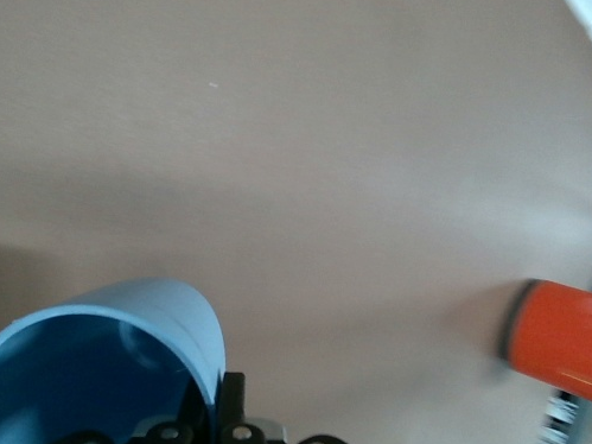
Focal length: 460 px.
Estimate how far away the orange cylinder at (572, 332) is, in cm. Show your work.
True size ≈ 17.2 cm
Edge pixels: (557, 386), (584, 291)
Size in the image = √((584 − 557)² + (386 − 291)²) = 99 px
Depth = focal length × true size / size in the image = 460 × 17.2 / 99 = 79.9 cm
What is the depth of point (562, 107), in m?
0.765
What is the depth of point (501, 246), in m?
0.731
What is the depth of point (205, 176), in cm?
33.8
